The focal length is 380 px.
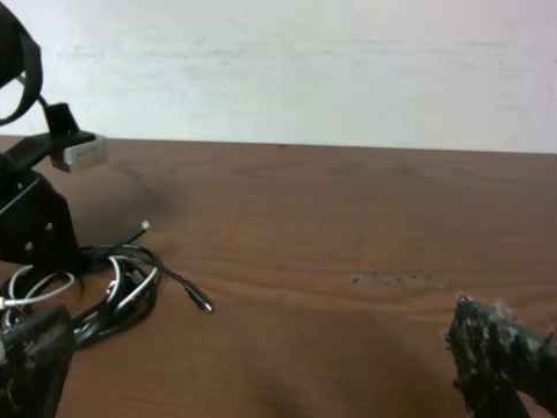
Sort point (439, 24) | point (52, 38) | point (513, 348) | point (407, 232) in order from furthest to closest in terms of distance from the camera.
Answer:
1. point (52, 38)
2. point (439, 24)
3. point (407, 232)
4. point (513, 348)

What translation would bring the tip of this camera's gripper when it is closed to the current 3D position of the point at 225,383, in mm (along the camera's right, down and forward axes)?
(-31, 88, 168)

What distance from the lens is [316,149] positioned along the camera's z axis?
0.594 m

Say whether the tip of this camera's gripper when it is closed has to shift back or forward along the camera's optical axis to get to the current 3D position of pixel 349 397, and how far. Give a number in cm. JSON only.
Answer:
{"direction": "forward", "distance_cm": 16.1}

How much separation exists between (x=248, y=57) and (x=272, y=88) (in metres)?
0.056

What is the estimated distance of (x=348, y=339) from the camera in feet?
0.965

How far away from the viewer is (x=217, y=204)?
0.459m

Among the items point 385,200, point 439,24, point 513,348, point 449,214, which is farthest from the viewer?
point 439,24

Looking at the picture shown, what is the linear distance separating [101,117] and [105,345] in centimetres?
46.0

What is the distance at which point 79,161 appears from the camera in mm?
308

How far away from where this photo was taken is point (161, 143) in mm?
625

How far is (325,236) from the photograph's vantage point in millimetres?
405

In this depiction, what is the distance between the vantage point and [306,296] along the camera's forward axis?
1.088 ft

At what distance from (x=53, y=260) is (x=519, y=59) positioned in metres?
0.597

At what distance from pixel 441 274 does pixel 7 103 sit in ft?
2.396

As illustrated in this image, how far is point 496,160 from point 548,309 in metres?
0.287

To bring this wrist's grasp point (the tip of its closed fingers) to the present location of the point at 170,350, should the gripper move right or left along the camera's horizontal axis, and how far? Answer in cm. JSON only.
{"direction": "left", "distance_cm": 7.7}

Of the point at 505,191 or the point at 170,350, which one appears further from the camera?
the point at 505,191

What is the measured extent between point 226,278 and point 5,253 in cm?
18.0

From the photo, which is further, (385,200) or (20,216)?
(385,200)

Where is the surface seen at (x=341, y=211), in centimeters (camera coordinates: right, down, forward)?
(7.3, 0.3, 44.3)

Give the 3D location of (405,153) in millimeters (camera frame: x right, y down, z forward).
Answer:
(188, -82, 571)

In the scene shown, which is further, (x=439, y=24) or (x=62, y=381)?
(x=439, y=24)

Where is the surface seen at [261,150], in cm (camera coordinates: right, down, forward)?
(-2.7, -9.2, 59.4)

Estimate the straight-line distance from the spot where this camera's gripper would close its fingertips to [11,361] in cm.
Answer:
5.3

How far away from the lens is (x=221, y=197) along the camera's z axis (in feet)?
1.549

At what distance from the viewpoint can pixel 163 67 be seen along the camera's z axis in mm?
570
